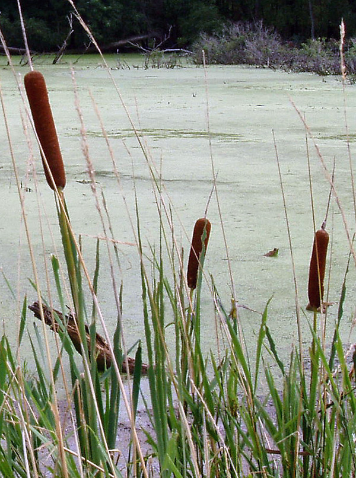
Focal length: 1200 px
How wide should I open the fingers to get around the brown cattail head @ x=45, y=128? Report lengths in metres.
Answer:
That'd be about 0.029 metres.
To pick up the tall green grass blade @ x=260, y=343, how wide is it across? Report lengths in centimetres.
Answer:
1.1 centimetres, roughly.
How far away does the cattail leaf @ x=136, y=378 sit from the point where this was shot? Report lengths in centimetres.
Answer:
213.5 centimetres from the camera.
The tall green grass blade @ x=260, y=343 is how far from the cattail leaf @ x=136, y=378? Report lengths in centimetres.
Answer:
approx 26.0 centimetres
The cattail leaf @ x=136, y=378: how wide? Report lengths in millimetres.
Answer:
Around 12 millimetres, I'd say.
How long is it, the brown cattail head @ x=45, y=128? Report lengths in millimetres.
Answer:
Estimated 191 millimetres.
